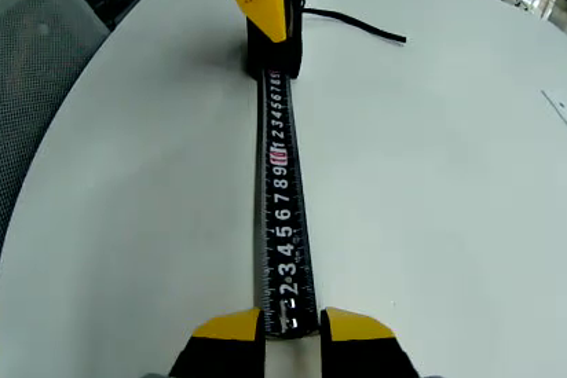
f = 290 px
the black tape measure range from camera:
5.5 in.
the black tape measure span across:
1.0 in.
